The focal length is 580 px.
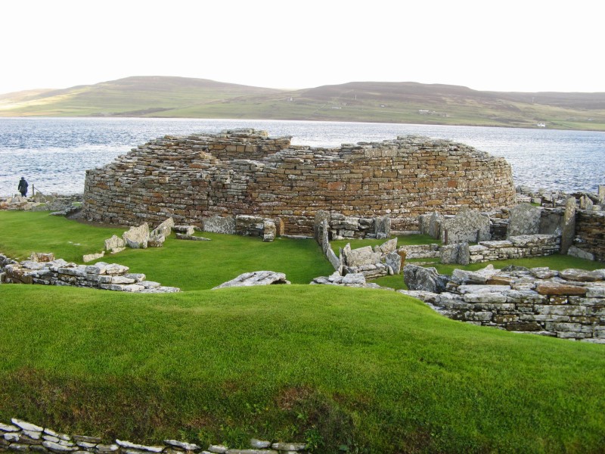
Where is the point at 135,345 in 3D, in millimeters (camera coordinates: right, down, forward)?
(-2407, 1708, 8352)

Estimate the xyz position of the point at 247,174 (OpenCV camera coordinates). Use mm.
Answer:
(-2051, -1966, 21641)

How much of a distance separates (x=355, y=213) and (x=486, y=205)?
20.0 ft

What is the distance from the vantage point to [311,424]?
6.95 m

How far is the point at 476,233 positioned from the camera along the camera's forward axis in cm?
1794

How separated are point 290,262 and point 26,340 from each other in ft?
27.7

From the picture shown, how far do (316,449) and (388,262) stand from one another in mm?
8551

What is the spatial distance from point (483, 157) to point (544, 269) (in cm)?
1220

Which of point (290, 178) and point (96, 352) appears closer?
point (96, 352)

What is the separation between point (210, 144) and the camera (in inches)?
938

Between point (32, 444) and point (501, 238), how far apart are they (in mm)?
14814

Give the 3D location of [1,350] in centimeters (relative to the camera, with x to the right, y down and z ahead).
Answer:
(-439, 180, 842)

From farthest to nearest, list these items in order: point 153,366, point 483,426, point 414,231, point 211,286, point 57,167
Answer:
point 57,167, point 414,231, point 211,286, point 153,366, point 483,426

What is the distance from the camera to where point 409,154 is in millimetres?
22203

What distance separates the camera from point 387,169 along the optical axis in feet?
71.8

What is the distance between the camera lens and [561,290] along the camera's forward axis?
33.0ft

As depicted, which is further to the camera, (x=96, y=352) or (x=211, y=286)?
(x=211, y=286)

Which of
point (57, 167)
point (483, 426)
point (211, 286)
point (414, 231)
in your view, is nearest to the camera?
point (483, 426)

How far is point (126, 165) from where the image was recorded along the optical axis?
23219 mm

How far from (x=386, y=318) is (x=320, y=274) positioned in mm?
5778

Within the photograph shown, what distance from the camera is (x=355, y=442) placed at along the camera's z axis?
6.67 meters

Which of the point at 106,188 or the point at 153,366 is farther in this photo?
the point at 106,188

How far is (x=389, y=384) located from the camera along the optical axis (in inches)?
285
